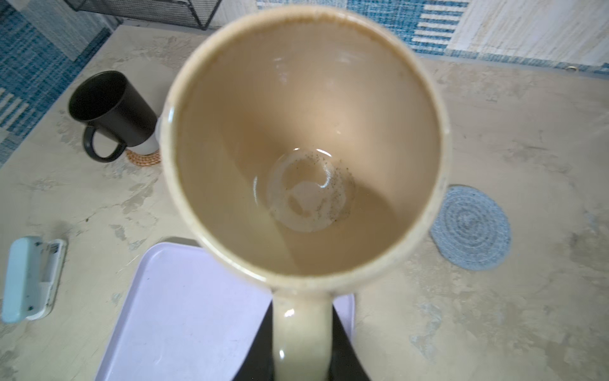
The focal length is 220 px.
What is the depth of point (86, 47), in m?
0.567
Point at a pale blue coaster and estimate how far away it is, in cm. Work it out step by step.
Position in the image: (470, 229)
Edges: (458, 265), (489, 197)
Span in the image = √((489 - 458)² + (265 - 197)²) = 75 px
Actual span ≈ 10.6 cm
Depth = focal length · actual span / span in the image = 220 · 10.6 / 75 = 31.1 cm
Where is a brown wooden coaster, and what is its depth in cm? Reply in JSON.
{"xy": [142, 160], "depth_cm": 38.9}
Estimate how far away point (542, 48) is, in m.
0.390
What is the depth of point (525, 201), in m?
0.305
